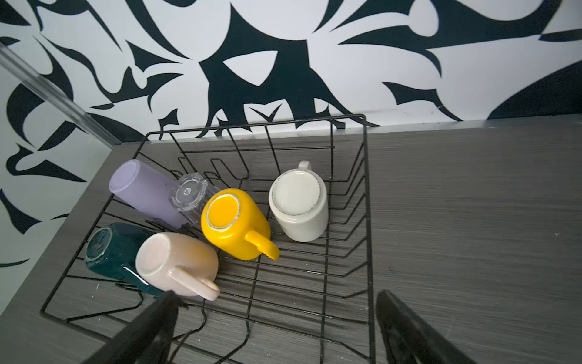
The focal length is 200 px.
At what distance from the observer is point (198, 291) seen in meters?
0.277

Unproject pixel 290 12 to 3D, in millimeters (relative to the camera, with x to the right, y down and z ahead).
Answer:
(21, -260, 330)

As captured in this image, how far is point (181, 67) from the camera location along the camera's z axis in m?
0.447

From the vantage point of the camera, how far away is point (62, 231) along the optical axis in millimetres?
543

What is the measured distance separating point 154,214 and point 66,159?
0.512m

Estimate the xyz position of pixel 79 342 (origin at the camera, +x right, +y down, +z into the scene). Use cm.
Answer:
(-37.2, 27.9, 38.0)

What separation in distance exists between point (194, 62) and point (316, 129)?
0.994 ft

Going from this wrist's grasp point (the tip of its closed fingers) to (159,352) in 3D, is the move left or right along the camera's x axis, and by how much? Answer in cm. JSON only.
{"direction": "left", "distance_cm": 4.5}

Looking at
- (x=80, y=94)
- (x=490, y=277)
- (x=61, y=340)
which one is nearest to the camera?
(x=490, y=277)

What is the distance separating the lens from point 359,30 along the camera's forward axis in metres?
0.332

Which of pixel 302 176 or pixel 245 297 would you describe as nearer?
pixel 302 176

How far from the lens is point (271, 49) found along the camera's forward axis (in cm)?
38.1

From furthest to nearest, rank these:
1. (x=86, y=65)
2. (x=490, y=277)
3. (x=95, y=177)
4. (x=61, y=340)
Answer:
(x=95, y=177)
(x=86, y=65)
(x=61, y=340)
(x=490, y=277)

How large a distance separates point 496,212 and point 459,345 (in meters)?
0.189

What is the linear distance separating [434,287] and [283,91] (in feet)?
1.366

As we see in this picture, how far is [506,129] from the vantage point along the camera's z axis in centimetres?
36.2

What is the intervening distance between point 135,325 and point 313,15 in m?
0.409

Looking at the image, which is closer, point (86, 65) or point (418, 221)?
point (418, 221)

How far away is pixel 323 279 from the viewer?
0.317 meters

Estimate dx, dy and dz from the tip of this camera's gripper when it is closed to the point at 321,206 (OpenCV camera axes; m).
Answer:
(0.059, -0.022, 0.176)

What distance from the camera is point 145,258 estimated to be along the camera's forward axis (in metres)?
0.269

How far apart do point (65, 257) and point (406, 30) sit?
84.1 cm

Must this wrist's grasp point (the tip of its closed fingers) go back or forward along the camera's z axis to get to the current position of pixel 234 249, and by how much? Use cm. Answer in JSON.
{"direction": "forward", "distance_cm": 19.2}

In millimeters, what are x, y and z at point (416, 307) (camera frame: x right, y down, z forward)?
(187, 156, 273)

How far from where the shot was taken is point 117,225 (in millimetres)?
311

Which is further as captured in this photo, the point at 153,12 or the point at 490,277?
the point at 153,12

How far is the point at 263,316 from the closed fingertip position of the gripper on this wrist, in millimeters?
262
